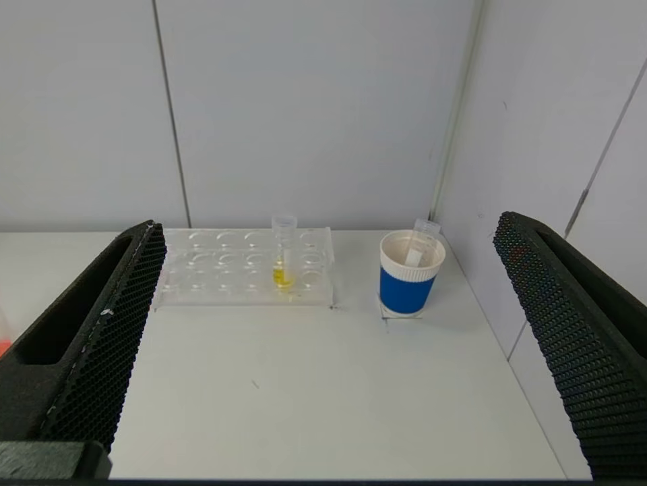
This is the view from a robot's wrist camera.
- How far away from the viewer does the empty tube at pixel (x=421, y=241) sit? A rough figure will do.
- 55 centimeters
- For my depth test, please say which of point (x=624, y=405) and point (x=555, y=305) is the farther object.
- Point (x=555, y=305)
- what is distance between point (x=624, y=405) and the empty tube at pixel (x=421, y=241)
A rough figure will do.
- 48 centimeters
